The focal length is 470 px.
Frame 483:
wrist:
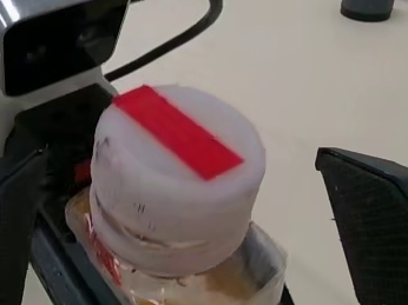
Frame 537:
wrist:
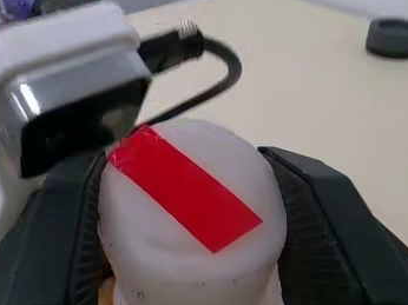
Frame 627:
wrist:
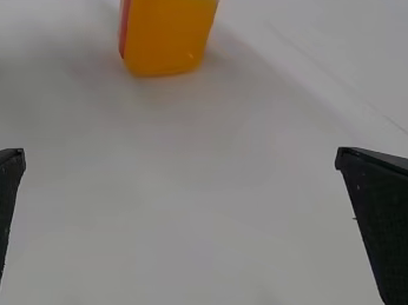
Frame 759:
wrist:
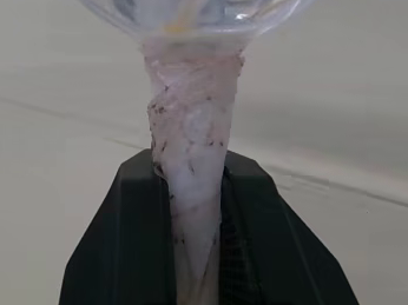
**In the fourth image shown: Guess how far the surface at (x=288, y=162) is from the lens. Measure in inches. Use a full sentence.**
The surface at (x=288, y=162) lies at roughly 8.2 inches from the camera.

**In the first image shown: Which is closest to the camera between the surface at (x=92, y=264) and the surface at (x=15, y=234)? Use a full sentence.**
Between the surface at (x=15, y=234) and the surface at (x=92, y=264), the nearer to the camera turns out to be the surface at (x=15, y=234).

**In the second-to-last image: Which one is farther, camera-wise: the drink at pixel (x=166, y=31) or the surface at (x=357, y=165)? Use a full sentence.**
Between the drink at pixel (x=166, y=31) and the surface at (x=357, y=165), the one lying at greater depth is the drink at pixel (x=166, y=31).

